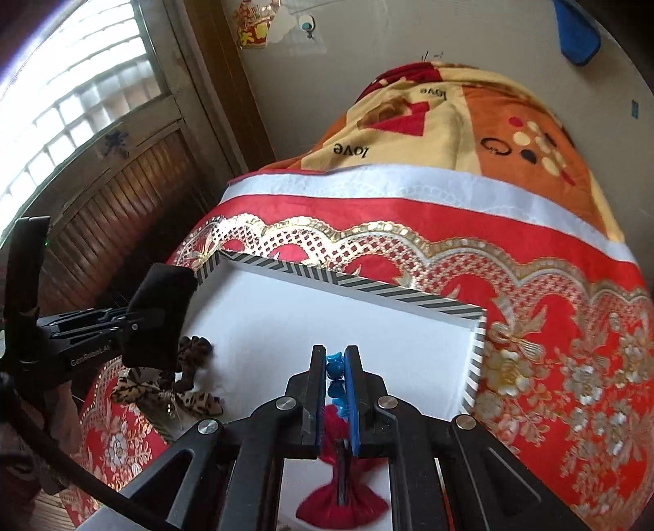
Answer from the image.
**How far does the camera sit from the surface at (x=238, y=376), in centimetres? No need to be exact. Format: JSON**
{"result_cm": 24}

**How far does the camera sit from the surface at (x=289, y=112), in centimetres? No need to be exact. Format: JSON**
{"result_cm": 56}

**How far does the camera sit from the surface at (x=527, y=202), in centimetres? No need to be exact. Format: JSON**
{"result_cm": 22}

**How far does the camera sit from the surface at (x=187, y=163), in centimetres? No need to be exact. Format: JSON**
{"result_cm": 49}

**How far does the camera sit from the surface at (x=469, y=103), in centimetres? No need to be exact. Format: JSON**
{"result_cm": 31}

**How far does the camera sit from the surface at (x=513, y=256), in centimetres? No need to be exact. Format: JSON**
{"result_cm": 22}

